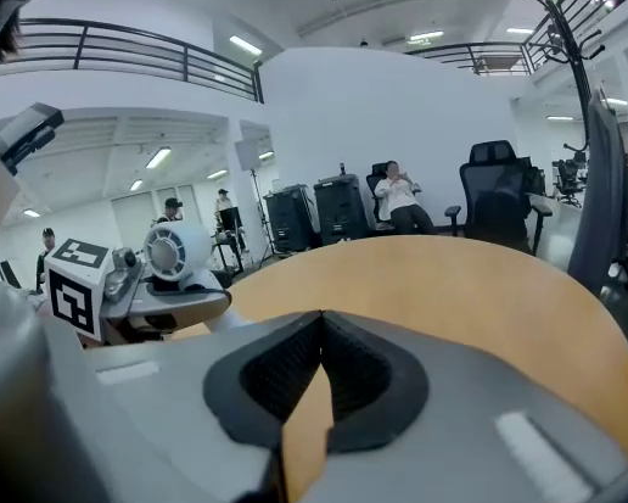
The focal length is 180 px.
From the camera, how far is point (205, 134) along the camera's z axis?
2.748 metres

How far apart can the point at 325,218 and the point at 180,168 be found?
14.640ft

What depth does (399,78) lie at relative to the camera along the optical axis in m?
1.601

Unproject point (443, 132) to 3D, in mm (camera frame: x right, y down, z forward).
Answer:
(1633, -1459, 1686)

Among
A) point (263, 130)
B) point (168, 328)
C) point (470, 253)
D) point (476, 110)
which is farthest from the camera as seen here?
point (263, 130)

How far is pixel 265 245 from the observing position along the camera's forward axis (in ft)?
9.081

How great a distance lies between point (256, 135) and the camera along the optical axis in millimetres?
3308

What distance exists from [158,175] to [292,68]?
14.136 feet

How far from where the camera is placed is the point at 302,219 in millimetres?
2449

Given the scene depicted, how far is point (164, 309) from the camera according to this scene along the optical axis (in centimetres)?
14.9

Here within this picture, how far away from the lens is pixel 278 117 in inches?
99.71

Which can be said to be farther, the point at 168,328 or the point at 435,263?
the point at 435,263

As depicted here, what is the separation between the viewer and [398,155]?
6.670 ft

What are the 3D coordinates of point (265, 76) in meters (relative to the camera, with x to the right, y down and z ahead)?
(-0.903, -2.979, 2.292)

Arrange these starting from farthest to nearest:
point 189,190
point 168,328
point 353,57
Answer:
1. point 189,190
2. point 353,57
3. point 168,328

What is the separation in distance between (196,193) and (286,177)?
3.958m

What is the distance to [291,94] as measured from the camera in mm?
2267

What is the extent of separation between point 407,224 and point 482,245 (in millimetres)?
1396

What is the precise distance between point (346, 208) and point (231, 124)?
6.628ft

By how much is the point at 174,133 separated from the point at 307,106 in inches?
90.02

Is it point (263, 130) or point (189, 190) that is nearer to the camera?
point (263, 130)

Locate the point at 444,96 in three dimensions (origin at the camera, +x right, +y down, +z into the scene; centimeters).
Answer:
(164.8, -190.2, 148.5)

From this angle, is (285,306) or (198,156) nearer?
(285,306)
